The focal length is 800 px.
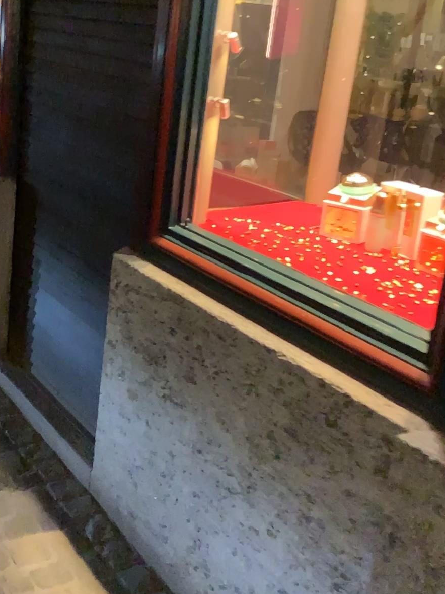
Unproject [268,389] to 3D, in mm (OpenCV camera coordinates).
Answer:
(94, 188, 1670)

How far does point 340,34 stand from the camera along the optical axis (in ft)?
7.70

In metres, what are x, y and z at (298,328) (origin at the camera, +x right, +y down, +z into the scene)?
(0.15, 0.06, 1.63)

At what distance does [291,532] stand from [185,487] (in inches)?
15.1

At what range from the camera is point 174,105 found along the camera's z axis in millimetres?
1957

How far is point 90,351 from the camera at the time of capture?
8.12 feet

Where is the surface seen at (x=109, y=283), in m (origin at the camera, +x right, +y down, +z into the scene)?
(-0.30, -0.04, 2.16)

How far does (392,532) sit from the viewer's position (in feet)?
4.55

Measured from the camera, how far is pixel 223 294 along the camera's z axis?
71.5 inches

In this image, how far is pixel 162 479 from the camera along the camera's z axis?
2.05m

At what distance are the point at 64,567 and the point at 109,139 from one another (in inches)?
46.0

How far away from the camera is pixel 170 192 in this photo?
2.03 meters

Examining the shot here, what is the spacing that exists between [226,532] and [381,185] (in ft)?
3.05

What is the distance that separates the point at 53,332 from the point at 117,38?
39.1 inches

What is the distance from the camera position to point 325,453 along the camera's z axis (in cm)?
155

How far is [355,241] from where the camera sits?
2045 mm
